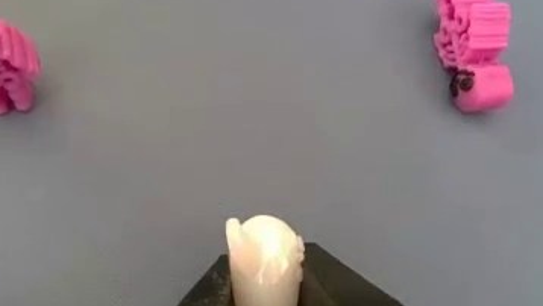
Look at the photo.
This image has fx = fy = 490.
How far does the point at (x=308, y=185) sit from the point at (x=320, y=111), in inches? It's about 0.8 inches.
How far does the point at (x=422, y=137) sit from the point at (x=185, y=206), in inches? It's about 2.5 inches.
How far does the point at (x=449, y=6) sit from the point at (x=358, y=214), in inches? It's about 2.4 inches.
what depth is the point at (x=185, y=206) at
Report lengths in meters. Maybe 0.113 meters.
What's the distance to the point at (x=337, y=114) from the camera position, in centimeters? About 13.2 centimeters from the camera.
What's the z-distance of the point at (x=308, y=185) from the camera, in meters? Roughly 0.122 meters.
